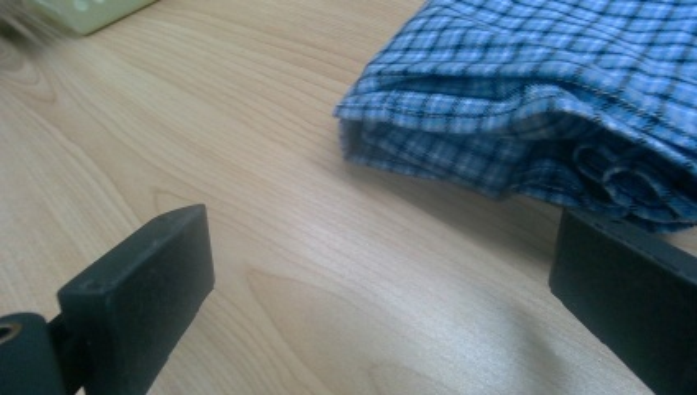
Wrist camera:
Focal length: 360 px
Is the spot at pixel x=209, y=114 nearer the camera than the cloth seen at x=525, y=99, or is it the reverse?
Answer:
cloth seen at x=525, y=99
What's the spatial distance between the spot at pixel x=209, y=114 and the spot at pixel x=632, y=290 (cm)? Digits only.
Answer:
20.0
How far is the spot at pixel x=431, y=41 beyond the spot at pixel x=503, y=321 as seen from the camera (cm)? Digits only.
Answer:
3.1
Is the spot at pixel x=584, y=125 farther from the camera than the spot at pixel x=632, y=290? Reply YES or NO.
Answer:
YES
